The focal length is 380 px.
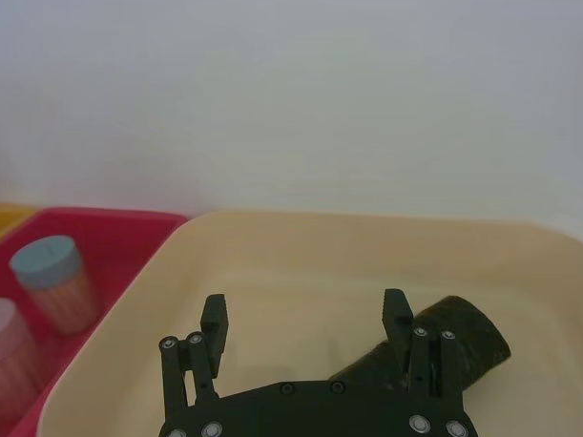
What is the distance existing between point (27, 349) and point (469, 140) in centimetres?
37.9

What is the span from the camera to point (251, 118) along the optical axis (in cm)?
33.1

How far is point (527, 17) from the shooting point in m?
0.245

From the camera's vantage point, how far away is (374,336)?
0.328 m

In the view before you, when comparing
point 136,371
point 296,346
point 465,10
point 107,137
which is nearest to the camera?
point 465,10

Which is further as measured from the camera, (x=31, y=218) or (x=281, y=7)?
(x=31, y=218)

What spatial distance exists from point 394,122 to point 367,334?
0.601ft

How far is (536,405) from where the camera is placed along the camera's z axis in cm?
26.9

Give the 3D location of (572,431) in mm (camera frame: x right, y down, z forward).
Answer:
(188, 143, 251)

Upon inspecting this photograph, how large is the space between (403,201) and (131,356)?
0.264 meters

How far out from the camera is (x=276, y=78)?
0.305 metres

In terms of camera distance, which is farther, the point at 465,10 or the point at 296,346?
the point at 296,346

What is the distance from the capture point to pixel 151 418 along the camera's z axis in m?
0.275

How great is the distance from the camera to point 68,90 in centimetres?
35.3

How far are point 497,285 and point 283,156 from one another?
0.233 m

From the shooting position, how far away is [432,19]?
10.12 inches

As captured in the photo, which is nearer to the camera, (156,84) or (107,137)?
(156,84)

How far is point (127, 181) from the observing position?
1.330 ft

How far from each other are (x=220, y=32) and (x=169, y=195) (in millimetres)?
181

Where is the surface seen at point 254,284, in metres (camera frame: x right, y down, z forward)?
(-0.038, 0.068, 0.384)

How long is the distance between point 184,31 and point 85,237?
0.830 ft

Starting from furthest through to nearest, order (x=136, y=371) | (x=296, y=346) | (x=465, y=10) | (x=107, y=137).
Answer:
(x=107, y=137), (x=296, y=346), (x=136, y=371), (x=465, y=10)

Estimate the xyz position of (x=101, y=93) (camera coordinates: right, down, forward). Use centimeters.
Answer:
(-17.8, -11.8, 34.8)
